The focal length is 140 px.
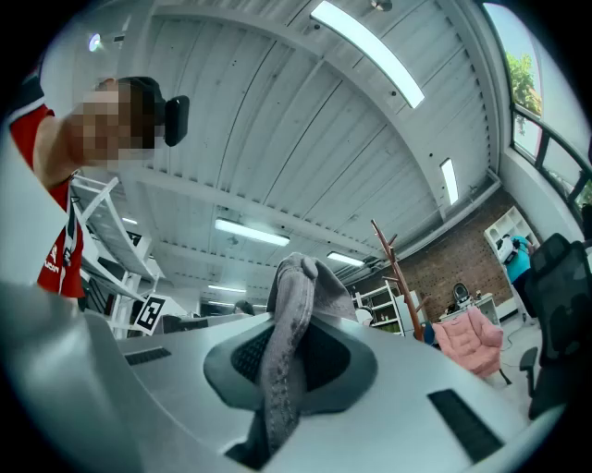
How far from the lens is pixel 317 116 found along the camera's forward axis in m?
1.167

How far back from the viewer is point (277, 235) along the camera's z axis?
2140mm

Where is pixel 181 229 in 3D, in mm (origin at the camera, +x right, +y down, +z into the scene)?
(-2226, -159, 2275)

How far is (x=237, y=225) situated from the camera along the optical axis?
185.8 centimetres

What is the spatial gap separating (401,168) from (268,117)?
1888mm

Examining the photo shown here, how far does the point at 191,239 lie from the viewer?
253.4cm

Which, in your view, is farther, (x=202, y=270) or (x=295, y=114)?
(x=202, y=270)

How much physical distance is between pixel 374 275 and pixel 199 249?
4808mm

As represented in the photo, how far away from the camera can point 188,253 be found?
284.1 cm

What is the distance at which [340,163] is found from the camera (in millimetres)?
1604

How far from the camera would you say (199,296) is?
13.885ft

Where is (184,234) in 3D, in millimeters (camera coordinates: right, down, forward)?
(-2250, -72, 2381)

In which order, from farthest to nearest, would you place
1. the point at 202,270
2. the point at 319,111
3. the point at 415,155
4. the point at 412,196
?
the point at 202,270 → the point at 412,196 → the point at 415,155 → the point at 319,111

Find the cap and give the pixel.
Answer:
(293, 314)

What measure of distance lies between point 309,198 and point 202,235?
217.3 cm

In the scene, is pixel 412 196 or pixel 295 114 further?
pixel 412 196

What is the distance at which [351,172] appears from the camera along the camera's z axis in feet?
5.597

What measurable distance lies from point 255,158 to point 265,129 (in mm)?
351
